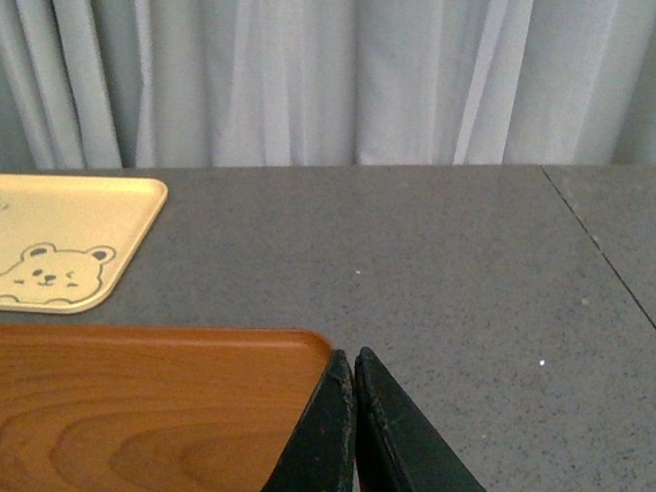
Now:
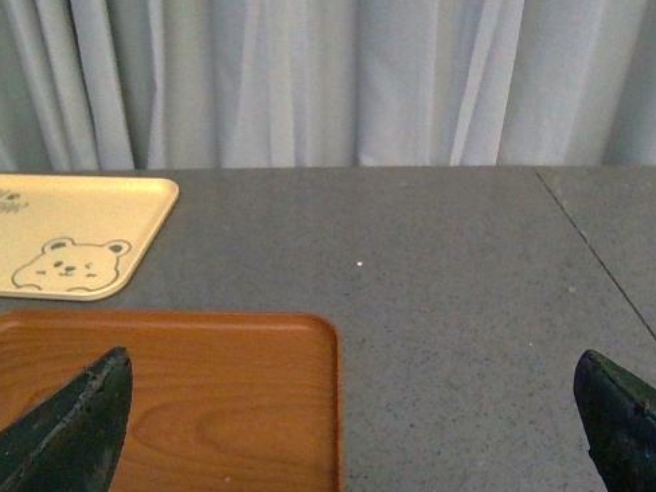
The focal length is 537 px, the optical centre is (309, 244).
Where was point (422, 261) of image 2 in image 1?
[425, 270]
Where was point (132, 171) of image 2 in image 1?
[119, 170]
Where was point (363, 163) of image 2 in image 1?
[363, 161]
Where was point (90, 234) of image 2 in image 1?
[73, 239]
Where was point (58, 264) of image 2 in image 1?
[37, 272]
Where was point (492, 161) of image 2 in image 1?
[498, 160]
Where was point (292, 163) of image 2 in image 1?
[288, 161]
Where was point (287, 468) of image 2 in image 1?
out of view
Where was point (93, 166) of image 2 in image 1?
[78, 164]
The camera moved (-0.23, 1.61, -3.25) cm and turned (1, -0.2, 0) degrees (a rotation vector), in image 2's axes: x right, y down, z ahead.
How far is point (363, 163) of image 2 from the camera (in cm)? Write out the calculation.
Match in image 1: (363, 161)
Lens distortion: small
Corrected for the turn = (363, 161) rotated by (-1, 0.2, 0) degrees = (365, 171)
Shift in y = 171 - 163 = 8 px, too small to triangulate
Depth ≈ 70.9 cm
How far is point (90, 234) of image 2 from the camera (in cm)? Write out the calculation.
Match in image 1: (73, 239)
Lens distortion: small
Corrected for the turn = (73, 239) rotated by (-1, 0.2, 0) degrees = (75, 248)
Shift in x = 75 - 90 = -15 px
Pixels from centre = 75 - 309 = -234 px
Depth = (focal length · move right - pixels from centre · move ahead) / shift = (537 · (-0.23) - (-234) · (-3.25)) / (-15) = (-123.51 - 760.5) / (-15) = -884.01 / (-15) = 58.9 cm
